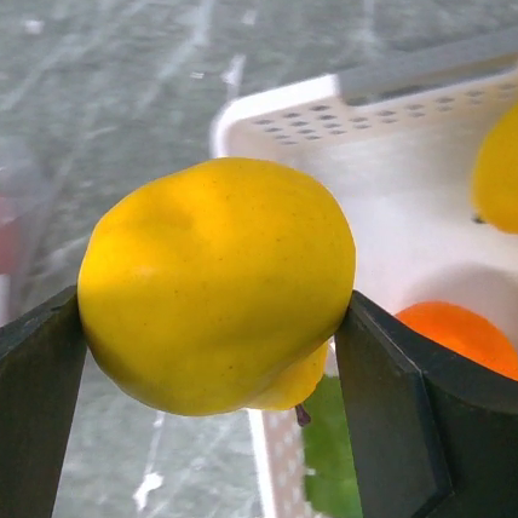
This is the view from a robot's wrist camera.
required jaw opening for the yellow lemon located at (217, 281) - 3in
closer to camera (the white basket located at (387, 150) vs the yellow lemon located at (217, 281)) - The yellow lemon
lens-to-orange located at (438, 320) distance - 10in
